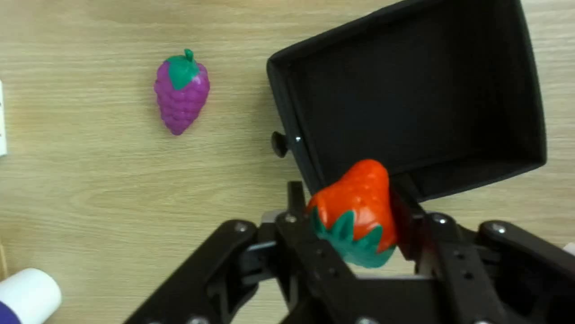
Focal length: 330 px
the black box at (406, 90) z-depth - 28.9 centimetres.
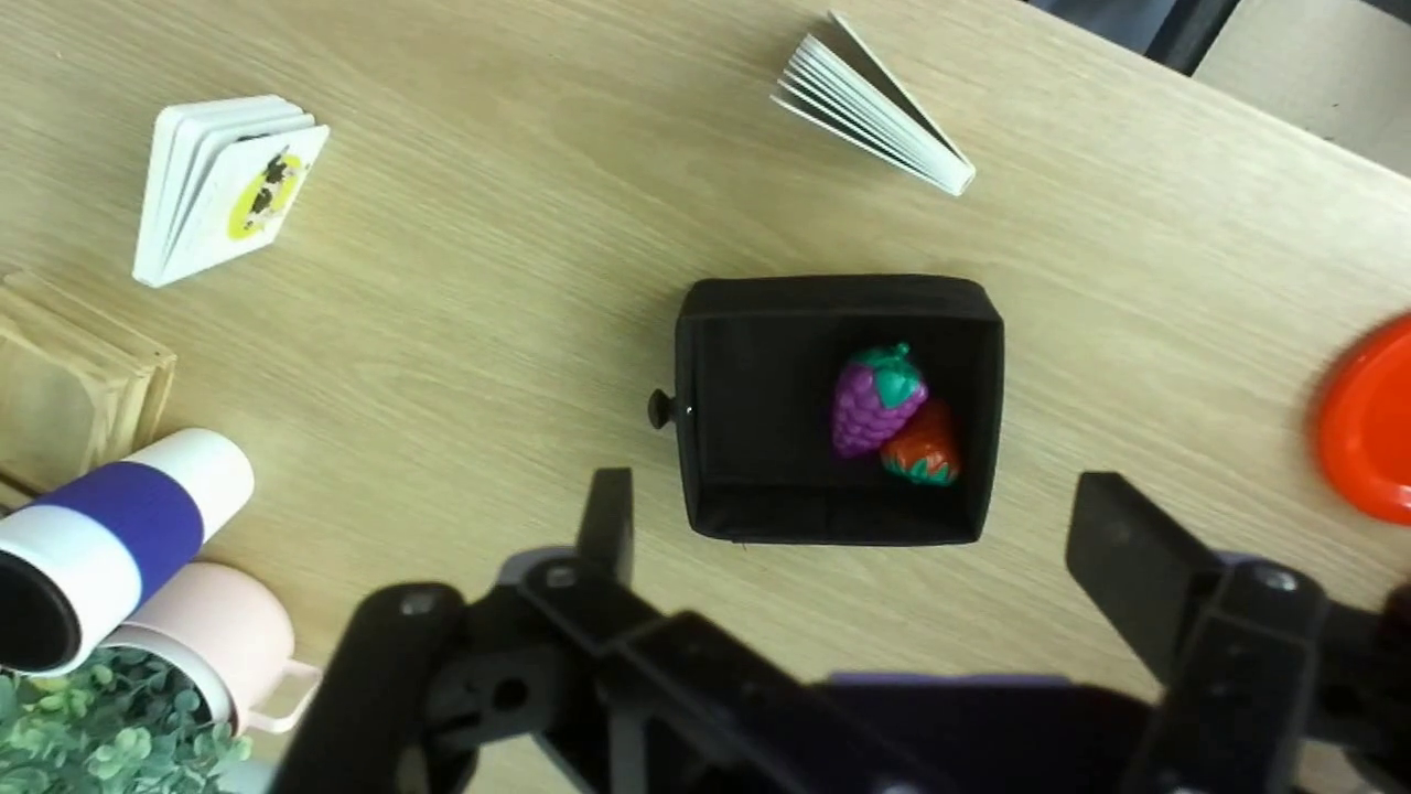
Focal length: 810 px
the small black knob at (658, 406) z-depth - 47.3 centimetres.
